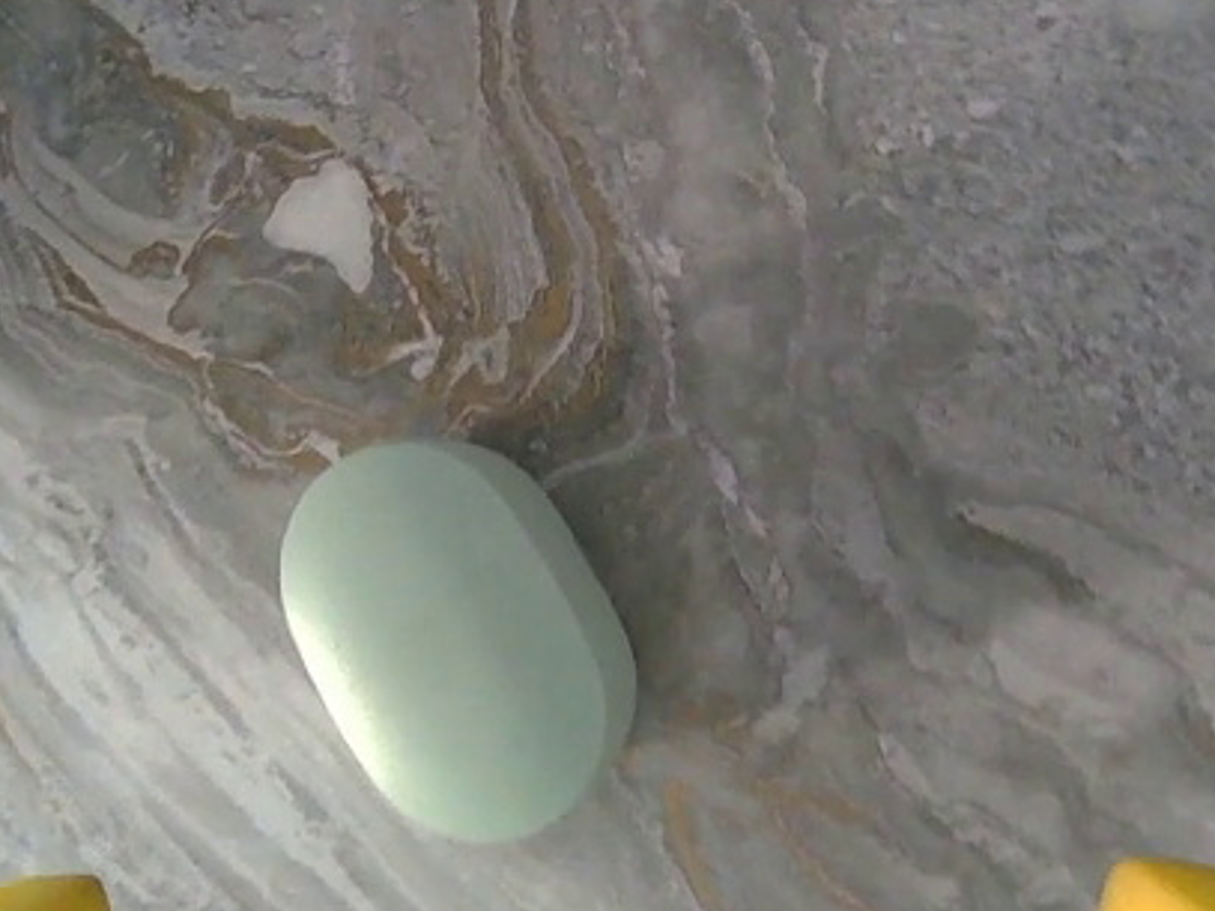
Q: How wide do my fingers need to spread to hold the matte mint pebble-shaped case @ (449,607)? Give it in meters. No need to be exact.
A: roughly 0.04 metres
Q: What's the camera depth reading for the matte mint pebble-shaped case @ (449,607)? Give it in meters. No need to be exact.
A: roughly 0.16 metres
